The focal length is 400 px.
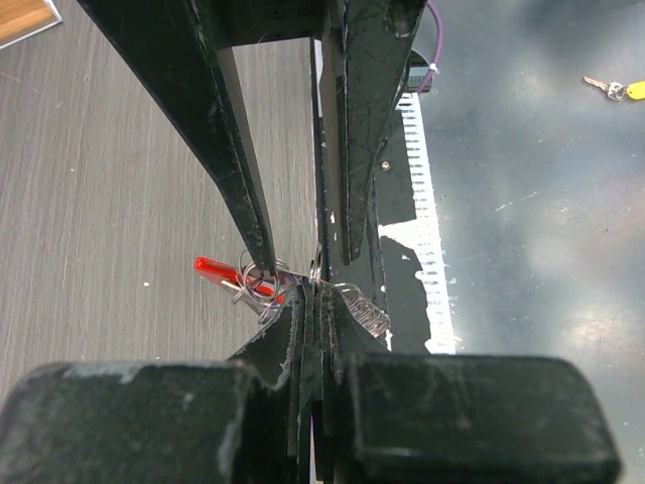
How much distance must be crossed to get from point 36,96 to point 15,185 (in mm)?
122

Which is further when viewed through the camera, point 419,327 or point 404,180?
point 404,180

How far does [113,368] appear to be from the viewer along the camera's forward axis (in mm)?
34

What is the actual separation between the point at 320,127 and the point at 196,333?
0.28 m

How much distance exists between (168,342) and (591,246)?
0.48 metres

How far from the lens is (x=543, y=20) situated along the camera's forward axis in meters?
0.54

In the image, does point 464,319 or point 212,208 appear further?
point 212,208

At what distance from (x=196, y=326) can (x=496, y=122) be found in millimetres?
430

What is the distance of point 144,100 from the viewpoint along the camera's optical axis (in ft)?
1.62

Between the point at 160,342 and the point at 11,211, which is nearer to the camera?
the point at 160,342

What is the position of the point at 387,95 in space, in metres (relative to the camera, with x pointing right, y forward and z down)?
(0.016, 0.096, -0.036)

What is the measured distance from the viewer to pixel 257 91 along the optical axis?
19.69 inches

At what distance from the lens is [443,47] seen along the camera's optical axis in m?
0.52

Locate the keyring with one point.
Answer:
(264,282)

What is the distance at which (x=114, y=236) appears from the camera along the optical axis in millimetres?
443

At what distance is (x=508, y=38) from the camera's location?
527 millimetres

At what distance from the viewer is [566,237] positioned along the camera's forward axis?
45.0 centimetres

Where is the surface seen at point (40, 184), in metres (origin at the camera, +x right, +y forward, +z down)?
(-0.332, 0.459, -0.071)
